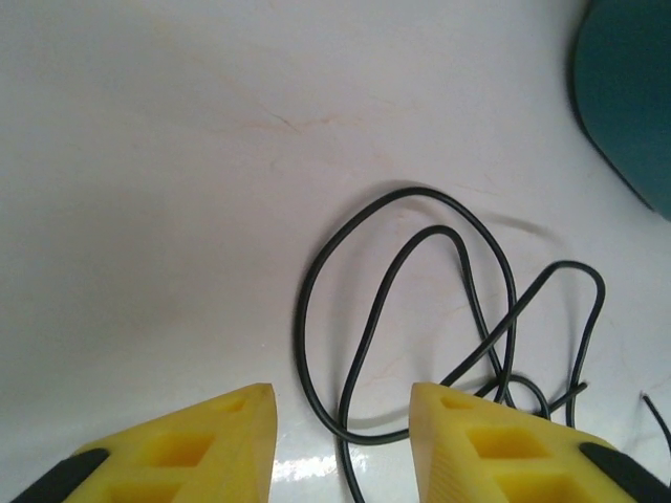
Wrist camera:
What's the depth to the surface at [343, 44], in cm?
approximately 13.2 cm

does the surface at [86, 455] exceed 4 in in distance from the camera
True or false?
false

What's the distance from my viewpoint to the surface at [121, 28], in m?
approximately 0.102 m

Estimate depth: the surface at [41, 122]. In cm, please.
approximately 9.5 cm

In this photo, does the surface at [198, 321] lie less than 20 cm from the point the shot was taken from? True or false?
true

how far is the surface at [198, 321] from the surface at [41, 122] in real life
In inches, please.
approximately 2.4 in

